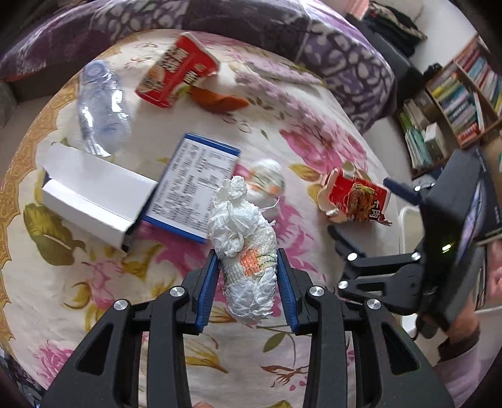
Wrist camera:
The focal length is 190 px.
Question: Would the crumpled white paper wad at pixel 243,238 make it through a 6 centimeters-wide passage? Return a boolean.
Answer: true

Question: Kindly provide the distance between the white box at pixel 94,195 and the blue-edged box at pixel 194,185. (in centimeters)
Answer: 9.0 centimeters

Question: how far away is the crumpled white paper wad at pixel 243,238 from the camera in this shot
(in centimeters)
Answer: 10.5 centimeters

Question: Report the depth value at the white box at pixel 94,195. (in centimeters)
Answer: 12.3 centimeters

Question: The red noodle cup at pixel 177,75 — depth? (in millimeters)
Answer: 167 millimeters

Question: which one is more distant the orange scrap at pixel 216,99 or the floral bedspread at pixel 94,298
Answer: the orange scrap

